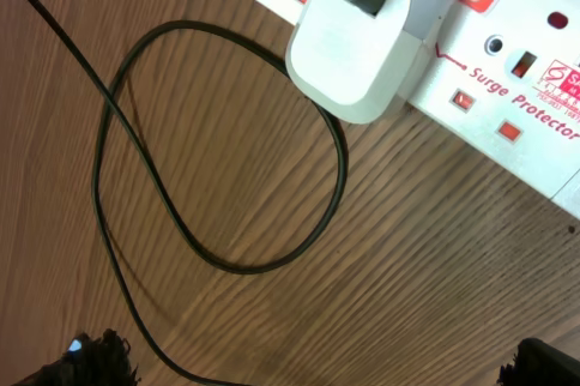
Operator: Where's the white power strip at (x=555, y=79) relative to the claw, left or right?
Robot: Right
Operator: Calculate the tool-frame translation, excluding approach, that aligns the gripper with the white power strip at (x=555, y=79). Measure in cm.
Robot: 8.2 centimetres to the right / 5.7 centimetres up
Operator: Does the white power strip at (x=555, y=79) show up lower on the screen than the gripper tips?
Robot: No
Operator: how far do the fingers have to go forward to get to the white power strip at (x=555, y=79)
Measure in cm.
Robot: 7.6 centimetres
